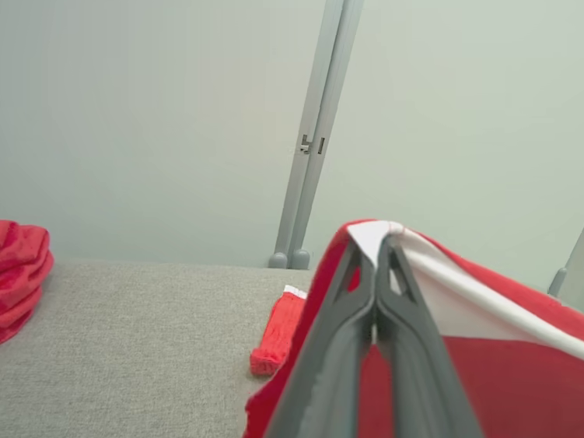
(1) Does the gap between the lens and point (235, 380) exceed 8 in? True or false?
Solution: True
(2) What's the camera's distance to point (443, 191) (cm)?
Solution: 87.5 cm
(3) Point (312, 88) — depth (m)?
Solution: 0.707 m
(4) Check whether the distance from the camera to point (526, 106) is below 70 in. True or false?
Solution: True
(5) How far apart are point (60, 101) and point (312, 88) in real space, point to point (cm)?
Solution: 39.6 cm
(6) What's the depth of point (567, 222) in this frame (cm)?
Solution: 102.4 cm
